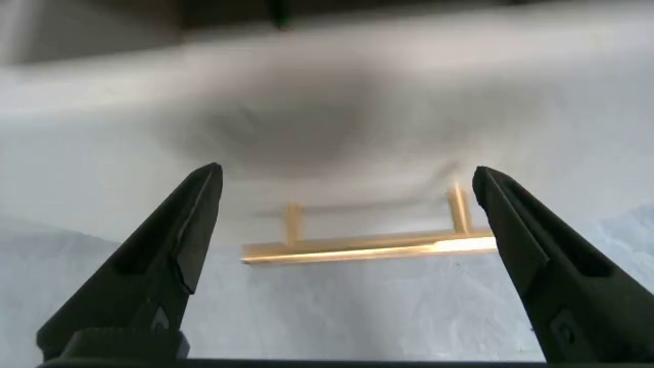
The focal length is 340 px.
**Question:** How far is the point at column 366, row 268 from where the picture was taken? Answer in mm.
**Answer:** roughly 587 millimetres

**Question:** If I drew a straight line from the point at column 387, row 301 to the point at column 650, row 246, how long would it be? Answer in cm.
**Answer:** roughly 43.6 centimetres

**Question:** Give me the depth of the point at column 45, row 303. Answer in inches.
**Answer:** roughly 25.7 inches

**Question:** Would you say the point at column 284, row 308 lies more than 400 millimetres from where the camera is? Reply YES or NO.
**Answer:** YES

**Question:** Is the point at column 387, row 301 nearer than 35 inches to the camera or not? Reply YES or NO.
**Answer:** YES

